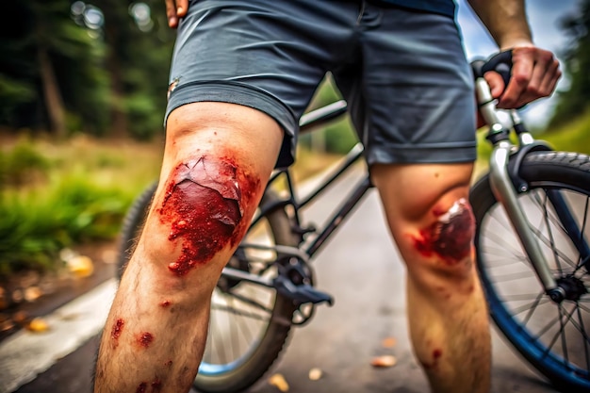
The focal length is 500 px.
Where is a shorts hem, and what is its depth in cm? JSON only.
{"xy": [243, 100], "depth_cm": 82.8}
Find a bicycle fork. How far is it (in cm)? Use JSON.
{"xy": [509, 190], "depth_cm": 114.1}
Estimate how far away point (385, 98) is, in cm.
100.0
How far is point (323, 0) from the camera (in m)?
0.919
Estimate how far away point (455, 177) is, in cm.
102.7
